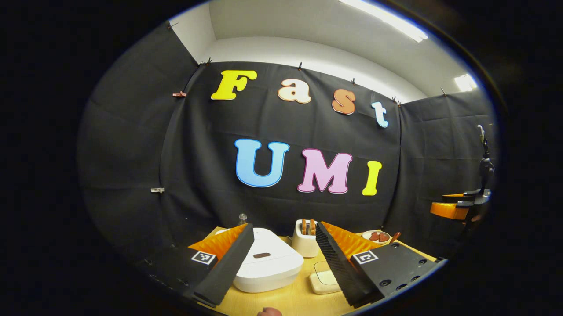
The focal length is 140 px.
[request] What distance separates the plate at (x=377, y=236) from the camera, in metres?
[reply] Roughly 0.640 m from the viewpoint.
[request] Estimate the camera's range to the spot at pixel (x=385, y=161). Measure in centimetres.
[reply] It's about 90.0 cm away.
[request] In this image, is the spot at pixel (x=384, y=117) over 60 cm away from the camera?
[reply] Yes.
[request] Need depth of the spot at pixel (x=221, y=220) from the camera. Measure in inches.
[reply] Maybe 30.2 in.
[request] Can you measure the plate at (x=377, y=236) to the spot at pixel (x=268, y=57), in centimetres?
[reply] Around 174.6 cm.
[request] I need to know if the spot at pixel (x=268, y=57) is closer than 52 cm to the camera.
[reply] No.
